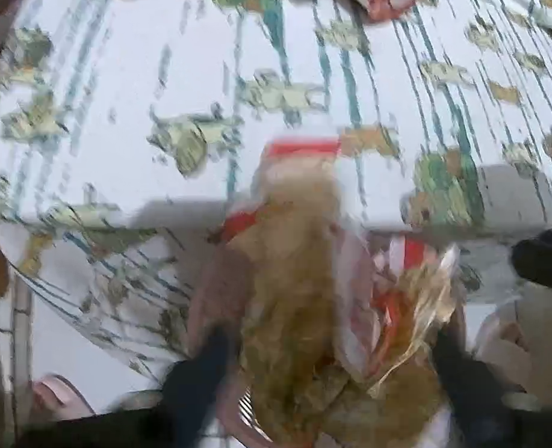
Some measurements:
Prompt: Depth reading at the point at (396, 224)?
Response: 20.5cm

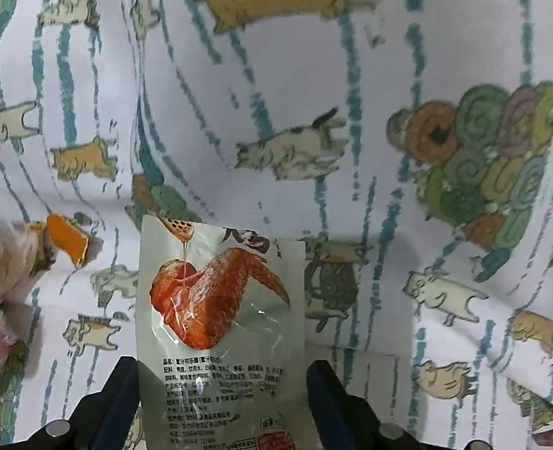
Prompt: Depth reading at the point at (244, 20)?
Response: 7.5cm

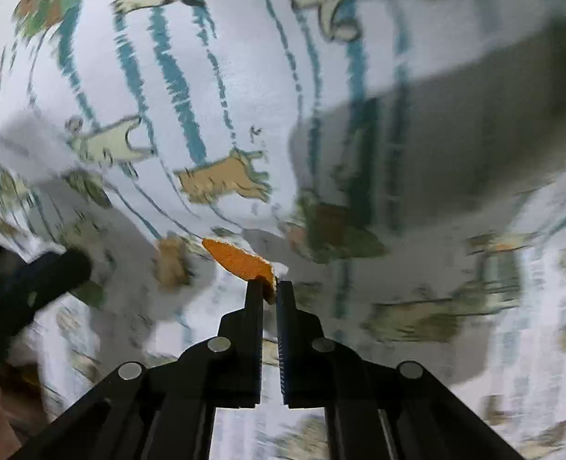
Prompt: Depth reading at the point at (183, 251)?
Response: 19.1cm

